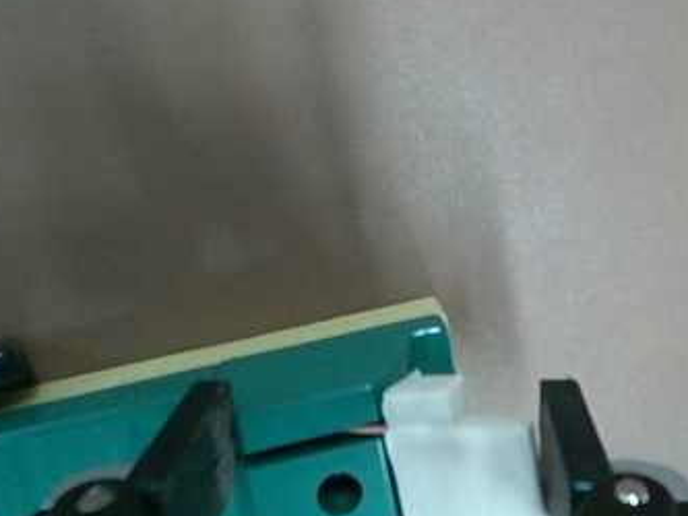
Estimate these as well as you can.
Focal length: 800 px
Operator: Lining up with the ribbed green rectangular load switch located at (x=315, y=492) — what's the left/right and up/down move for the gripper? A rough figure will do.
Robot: left: 13 millimetres, down: 8 millimetres
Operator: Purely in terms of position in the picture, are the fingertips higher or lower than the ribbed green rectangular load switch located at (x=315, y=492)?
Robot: higher
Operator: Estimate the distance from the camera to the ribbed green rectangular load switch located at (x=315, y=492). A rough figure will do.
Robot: 157 millimetres
